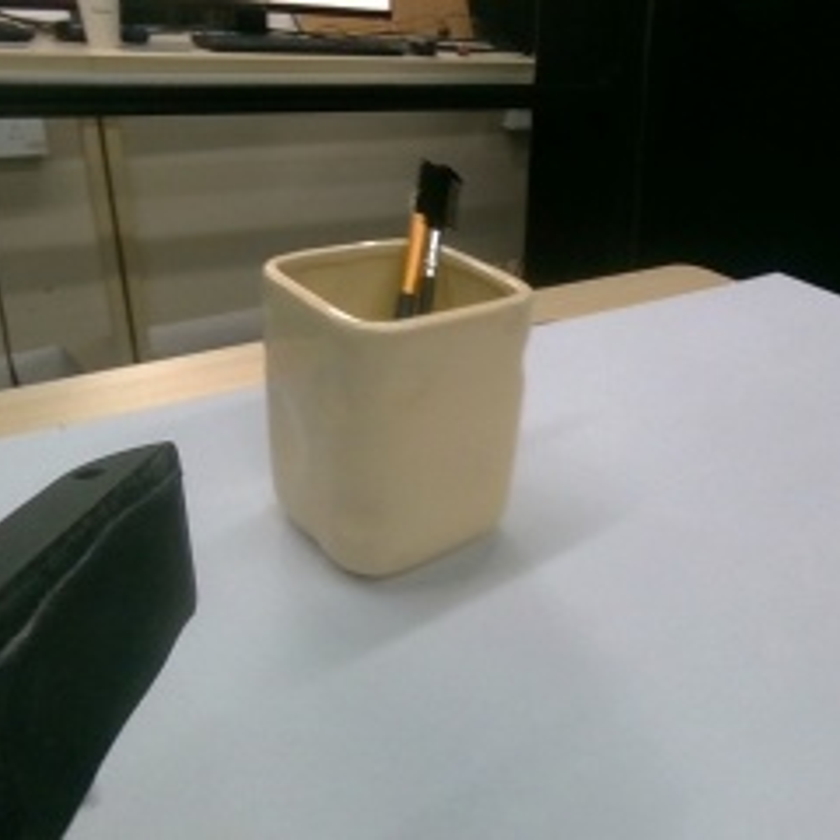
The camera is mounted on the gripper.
1. Figure out the length of the cup at (393, 393). [centimetres] No need to be exact.
14 cm.
2. Report the point-to-point distance between the cup at (393, 393) and the pen at (439, 183). [centimetres] No need to be exact.
11 cm.
3. How much is the width of the cup at (393, 393)? [centimetres] No need to be exact.
10 cm.
4. checking depth order, the pen or the cup at (393, 393) nearer the camera?
The cup.
